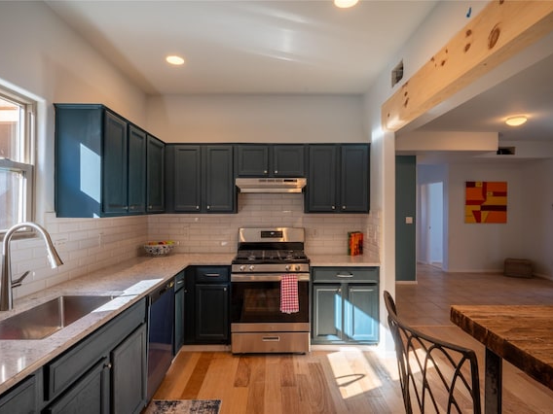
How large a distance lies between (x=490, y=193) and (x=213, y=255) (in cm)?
657

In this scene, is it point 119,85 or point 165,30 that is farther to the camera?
point 119,85

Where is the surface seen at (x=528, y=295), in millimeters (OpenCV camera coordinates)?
(4214, 1494, 5209)

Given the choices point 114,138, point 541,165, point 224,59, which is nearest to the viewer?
point 114,138

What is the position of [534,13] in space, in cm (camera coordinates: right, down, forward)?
(107, -80, 129)

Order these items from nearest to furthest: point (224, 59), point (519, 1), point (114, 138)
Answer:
point (519, 1) → point (114, 138) → point (224, 59)

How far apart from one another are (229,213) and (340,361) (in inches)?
76.4

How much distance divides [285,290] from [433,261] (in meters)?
6.64

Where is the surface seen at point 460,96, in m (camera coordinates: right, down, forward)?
(1.31, -0.79, 2.21)

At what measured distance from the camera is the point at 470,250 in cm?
701

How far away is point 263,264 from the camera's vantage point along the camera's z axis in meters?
3.10

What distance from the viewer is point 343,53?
9.06ft

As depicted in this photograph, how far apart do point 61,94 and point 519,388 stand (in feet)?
14.2

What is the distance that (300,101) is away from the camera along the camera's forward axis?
3.83m

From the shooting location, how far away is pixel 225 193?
3553 mm

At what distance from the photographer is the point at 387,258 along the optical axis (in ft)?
10.4

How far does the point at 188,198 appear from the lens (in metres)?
3.55

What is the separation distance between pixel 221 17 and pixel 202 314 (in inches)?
105

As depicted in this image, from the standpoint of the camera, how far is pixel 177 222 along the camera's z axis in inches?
150

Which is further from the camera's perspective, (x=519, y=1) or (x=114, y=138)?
(x=114, y=138)

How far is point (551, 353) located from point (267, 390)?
2122 millimetres

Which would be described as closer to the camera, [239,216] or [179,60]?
[179,60]

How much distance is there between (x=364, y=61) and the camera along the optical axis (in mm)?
2915
